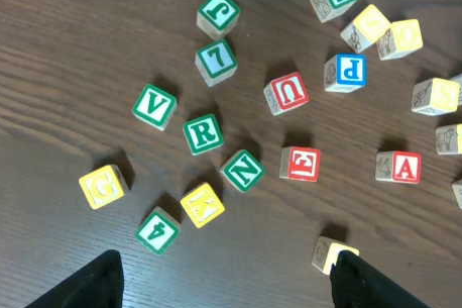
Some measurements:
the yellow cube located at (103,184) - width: 34 millimetres
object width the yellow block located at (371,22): 31 millimetres
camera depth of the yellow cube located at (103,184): 285 millimetres
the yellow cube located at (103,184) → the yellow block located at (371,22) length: 297 millimetres
